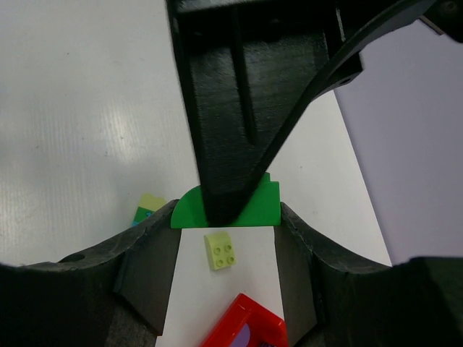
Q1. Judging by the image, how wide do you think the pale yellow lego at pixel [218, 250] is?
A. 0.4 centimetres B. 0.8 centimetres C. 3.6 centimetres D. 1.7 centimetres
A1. C. 3.6 centimetres

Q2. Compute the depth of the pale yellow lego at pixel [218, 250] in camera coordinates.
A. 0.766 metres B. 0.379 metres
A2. B. 0.379 metres

